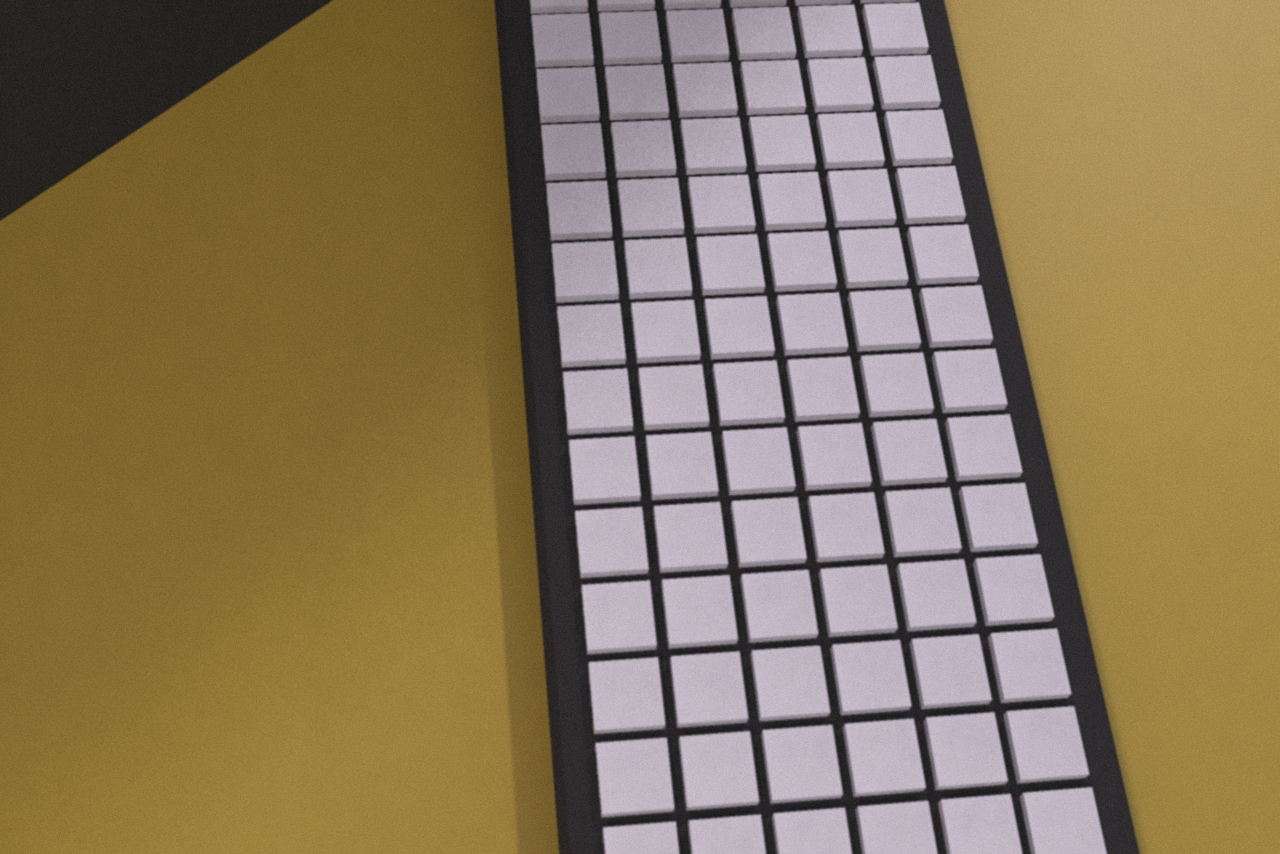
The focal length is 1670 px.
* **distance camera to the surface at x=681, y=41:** 46.7 cm
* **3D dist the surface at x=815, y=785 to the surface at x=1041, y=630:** 6.7 cm
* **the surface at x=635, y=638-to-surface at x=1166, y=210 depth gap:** 8.6 cm
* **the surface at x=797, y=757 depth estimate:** 37.7 cm
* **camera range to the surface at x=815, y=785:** 37.4 cm
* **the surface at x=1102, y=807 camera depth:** 37.9 cm
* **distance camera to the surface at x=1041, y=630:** 39.5 cm
